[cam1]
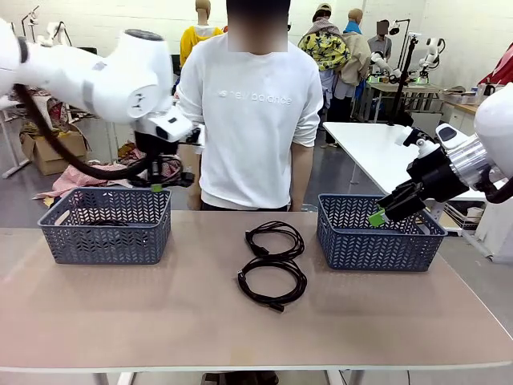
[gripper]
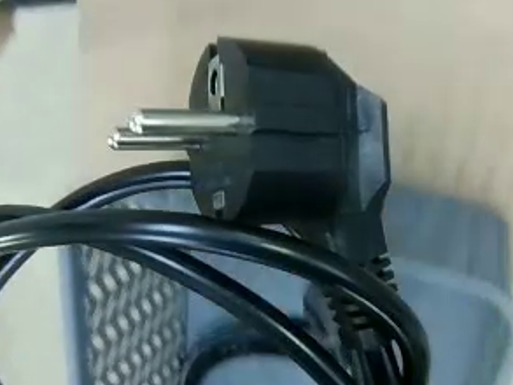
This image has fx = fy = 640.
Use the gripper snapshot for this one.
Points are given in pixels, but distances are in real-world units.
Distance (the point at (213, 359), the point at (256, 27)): 9.3 in
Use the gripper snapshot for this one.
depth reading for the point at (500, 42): 12.4 in
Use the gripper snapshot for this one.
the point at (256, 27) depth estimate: 14.5 in
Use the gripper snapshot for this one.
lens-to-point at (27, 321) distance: 76.9 in
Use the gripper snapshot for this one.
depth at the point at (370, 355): 5.1 in
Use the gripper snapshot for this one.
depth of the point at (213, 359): 17.7 in
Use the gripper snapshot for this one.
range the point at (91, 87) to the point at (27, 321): 67.8 in
